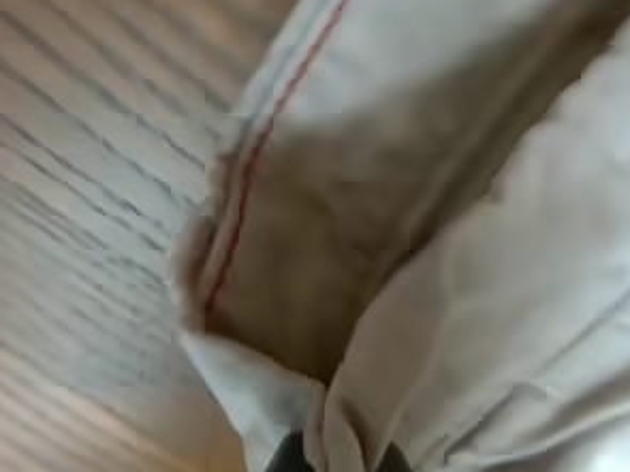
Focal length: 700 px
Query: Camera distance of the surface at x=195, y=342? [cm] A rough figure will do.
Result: about 15 centimetres
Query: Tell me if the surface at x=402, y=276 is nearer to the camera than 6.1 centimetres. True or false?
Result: false
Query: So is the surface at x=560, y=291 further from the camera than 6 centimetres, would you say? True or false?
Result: true
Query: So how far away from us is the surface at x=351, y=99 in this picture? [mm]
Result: about 131 millimetres
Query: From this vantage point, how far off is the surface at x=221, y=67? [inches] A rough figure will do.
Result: about 5 inches
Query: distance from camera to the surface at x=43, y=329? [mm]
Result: about 161 millimetres
